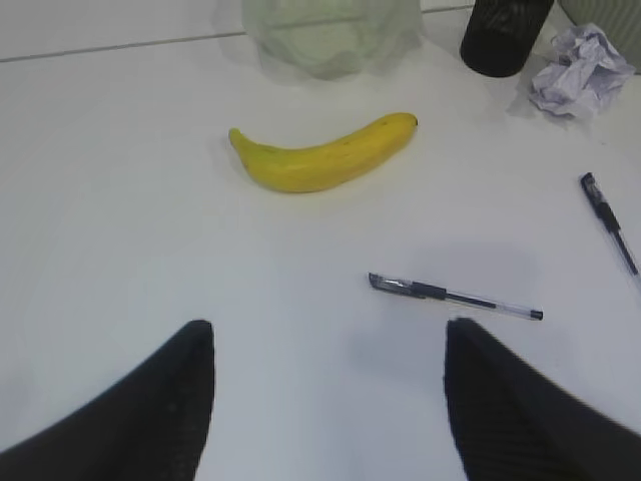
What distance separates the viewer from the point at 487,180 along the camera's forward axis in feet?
1.643

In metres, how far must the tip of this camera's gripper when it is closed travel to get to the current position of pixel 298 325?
0.297

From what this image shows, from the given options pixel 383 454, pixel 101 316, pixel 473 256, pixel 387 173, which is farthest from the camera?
pixel 387 173

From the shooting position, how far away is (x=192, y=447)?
0.337 feet

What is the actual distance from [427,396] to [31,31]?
58.8cm

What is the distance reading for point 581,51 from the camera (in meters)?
0.509

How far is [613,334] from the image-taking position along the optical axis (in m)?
0.420

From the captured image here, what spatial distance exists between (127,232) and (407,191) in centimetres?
26.7

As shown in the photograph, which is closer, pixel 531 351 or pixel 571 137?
pixel 531 351

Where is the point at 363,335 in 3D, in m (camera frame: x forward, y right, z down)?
(0.410, 0.035, 0.092)

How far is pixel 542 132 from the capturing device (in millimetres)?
539

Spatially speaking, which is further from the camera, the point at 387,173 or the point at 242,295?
the point at 387,173

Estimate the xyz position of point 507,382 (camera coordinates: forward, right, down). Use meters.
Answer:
(0.087, 0.033, 0.028)

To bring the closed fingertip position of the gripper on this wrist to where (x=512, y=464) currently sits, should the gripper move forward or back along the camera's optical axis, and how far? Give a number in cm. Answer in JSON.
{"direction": "back", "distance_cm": 3.8}

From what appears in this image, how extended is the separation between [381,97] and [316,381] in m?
0.323

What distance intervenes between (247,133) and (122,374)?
0.262 m

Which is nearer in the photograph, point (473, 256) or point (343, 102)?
point (473, 256)

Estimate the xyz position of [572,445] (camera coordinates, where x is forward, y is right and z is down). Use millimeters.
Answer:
(69, 35, 31)

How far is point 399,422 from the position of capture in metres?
0.375

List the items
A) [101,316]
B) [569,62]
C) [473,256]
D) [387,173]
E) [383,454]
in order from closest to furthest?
[383,454] < [101,316] < [473,256] < [387,173] < [569,62]

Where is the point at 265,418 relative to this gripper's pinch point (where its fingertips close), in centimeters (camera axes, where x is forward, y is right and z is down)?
(25.2, -4.4, 11.5)

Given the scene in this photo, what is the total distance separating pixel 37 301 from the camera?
413 millimetres

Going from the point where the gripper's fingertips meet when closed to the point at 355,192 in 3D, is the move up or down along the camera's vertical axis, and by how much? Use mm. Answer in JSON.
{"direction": "up", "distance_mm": 62}

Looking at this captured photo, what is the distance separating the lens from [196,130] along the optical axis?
51.8 centimetres

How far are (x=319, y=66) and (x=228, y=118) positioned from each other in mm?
127

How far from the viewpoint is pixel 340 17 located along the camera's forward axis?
0.615 meters

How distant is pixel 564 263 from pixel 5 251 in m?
0.499
